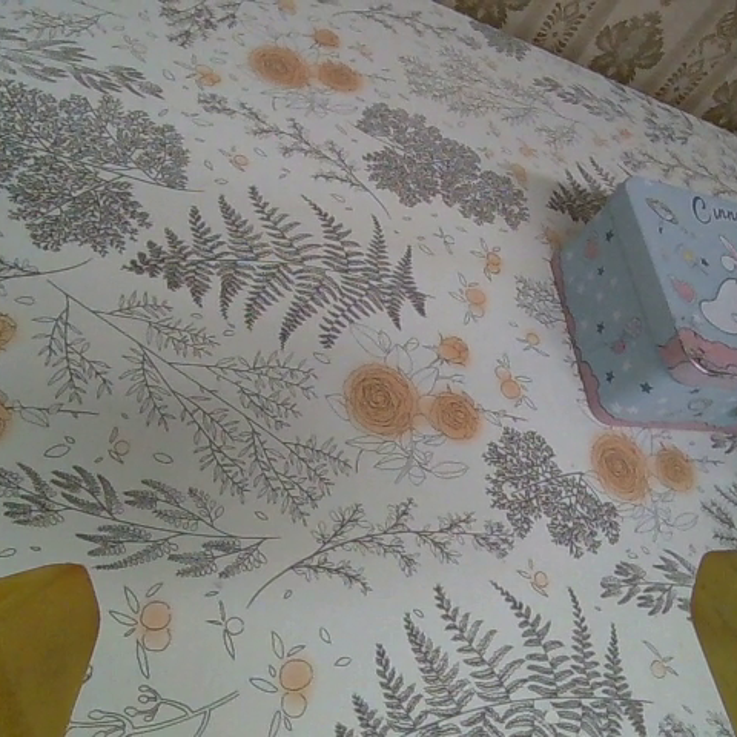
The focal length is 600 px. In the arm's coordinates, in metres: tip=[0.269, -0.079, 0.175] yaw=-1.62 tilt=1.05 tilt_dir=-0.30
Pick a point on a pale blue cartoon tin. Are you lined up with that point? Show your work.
Pale blue cartoon tin: pixel (716, 318)
Spot straight below the gripper: (225, 670)
Error right in the image ≈ 0.222 m
Error up in the image ≈ 0.163 m
Image right, in the arm's axes = (cos(yaw), sin(yaw)) = (cos(-1.62), sin(-1.62)) = (-0.049, -0.999)
Image up, in the arm's axes = (-sin(yaw), cos(yaw)) = (0.999, -0.049)
Move = error right · image right + error up · image up = 0.222 · (-0.049, -0.999) + 0.163 · (0.999, -0.049) = (0.152, -0.230) m
Goal = tip + move = (0.269, -0.079) + (0.152, -0.230) = (0.421, -0.309) m
Length of the move = √(0.152² + (-0.230)²) = 0.276 m
Lined up (within 0.02 m)? 0.276 ≥ 0.02, so no
